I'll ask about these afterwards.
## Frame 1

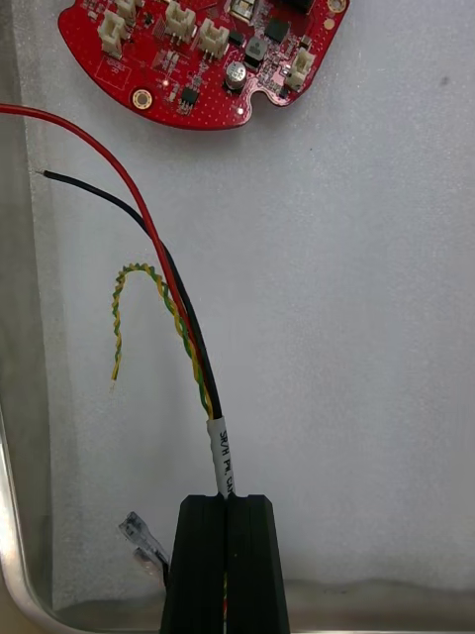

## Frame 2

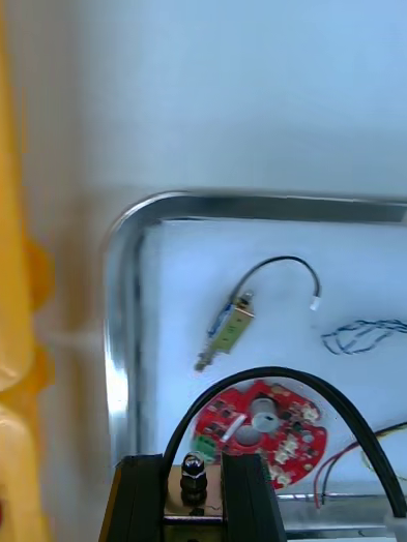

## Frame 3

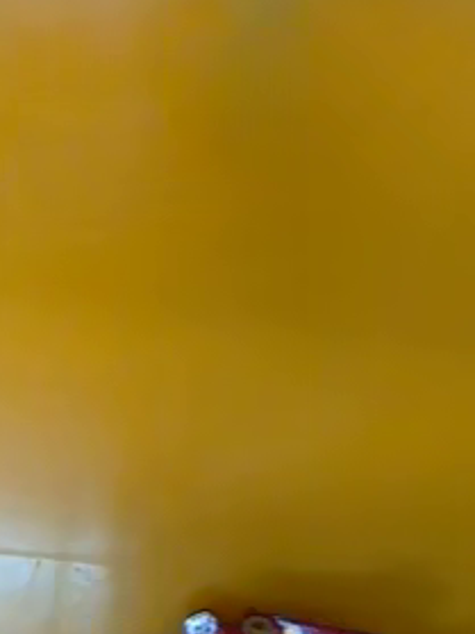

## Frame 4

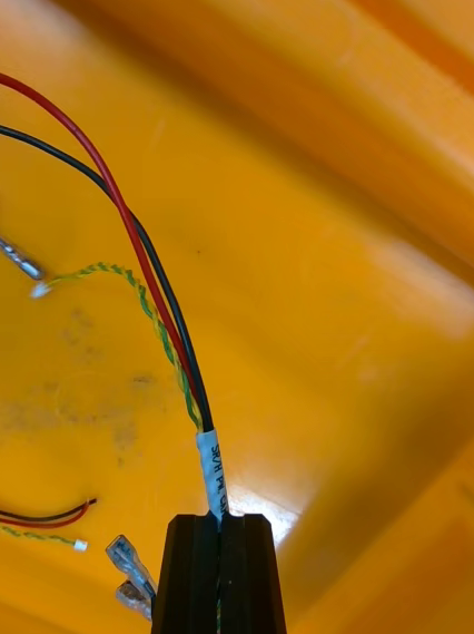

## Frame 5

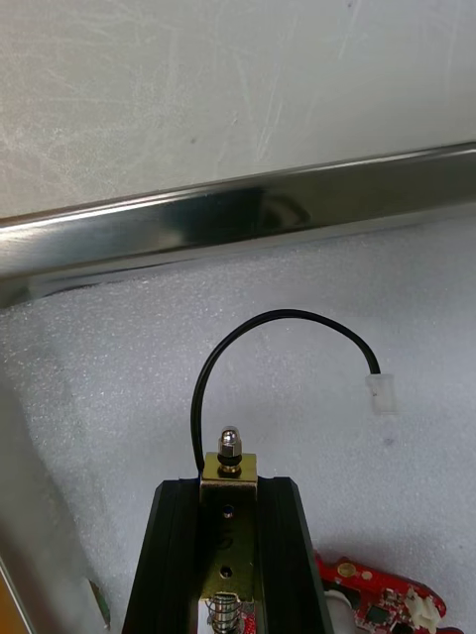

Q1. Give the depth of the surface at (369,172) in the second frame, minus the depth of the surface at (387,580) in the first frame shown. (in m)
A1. 0.042 m.

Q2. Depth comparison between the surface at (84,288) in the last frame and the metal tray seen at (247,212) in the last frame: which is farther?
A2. The surface at (84,288) in the last frame.

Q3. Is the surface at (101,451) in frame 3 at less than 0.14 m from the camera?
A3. No.

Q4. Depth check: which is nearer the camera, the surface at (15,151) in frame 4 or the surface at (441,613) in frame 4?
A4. The surface at (15,151) in frame 4.

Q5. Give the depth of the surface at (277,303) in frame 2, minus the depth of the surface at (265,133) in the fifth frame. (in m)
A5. 0.144 m.

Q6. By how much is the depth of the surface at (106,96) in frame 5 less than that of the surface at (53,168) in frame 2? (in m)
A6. 0.108 m.

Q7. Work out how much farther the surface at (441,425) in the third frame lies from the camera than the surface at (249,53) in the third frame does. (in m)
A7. 0.027 m.

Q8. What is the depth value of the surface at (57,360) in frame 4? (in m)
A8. 0.179 m.

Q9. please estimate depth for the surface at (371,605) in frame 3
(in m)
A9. 0.191 m.

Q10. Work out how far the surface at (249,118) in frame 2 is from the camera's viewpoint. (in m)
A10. 0.203 m.

